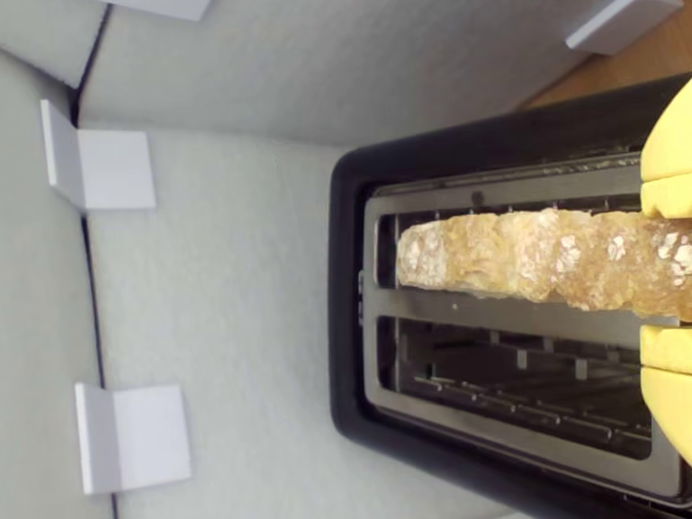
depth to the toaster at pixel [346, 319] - 0.543 meters
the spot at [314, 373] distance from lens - 0.617 meters
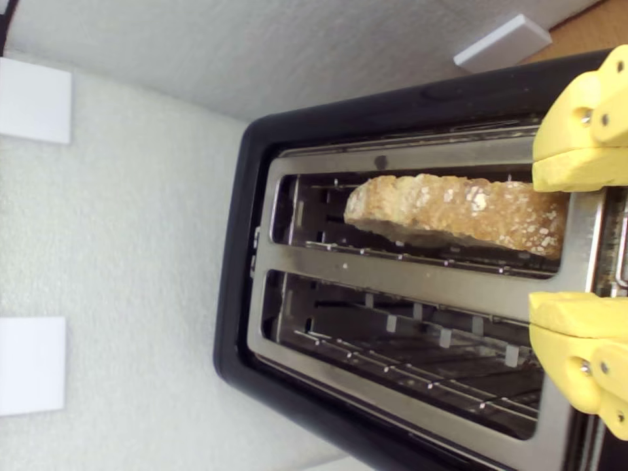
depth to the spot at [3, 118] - 0.398 meters
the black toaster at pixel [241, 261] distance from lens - 0.406 meters
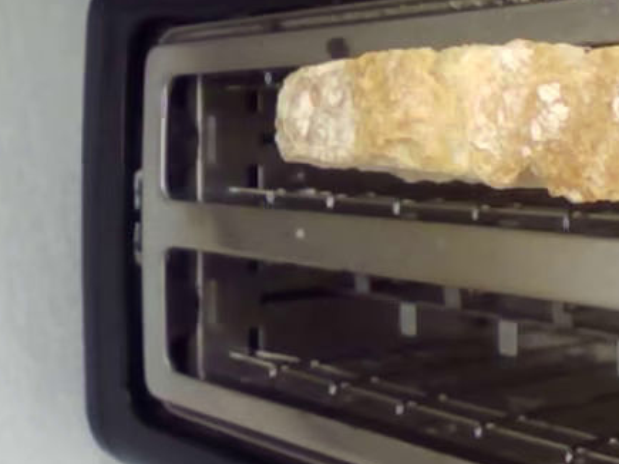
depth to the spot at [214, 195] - 0.451 meters
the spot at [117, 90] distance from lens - 0.483 meters
